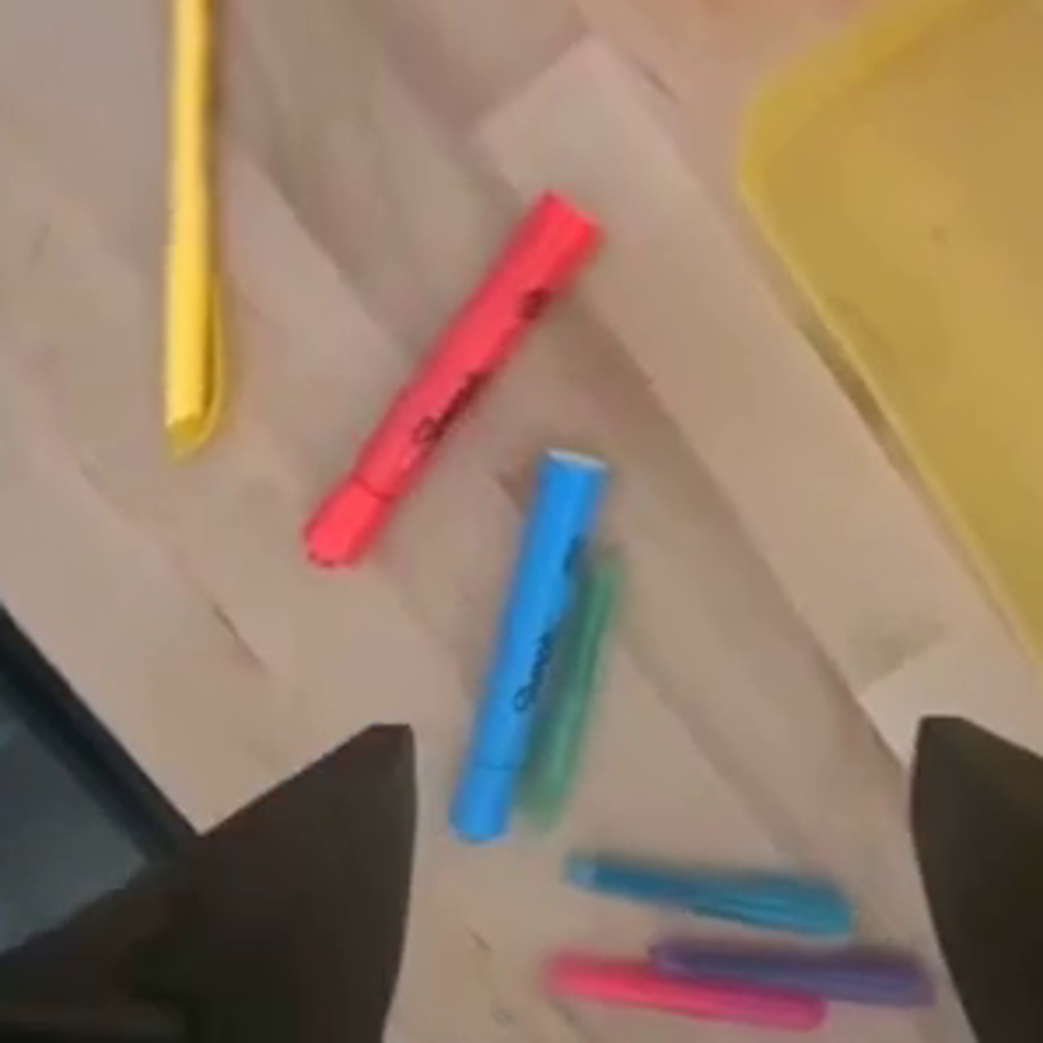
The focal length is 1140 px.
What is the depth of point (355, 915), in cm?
8.3
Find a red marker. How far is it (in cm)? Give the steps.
Pixel: (554, 239)
Opposite edges: (322, 565), (577, 210)
Span in pixels = √((577 − 322)² + (565 − 210)²) = 437 px
Actual span ≈ 11.9 cm
Depth = focal length × actual span / span in pixels = 1140 × 11.9 / 437 = 31.0 cm
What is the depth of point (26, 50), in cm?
30.6
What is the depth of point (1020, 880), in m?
0.09
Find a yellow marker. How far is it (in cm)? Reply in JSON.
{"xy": [190, 267], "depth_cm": 30.8}
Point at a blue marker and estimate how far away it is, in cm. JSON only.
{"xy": [568, 491], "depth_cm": 31.0}
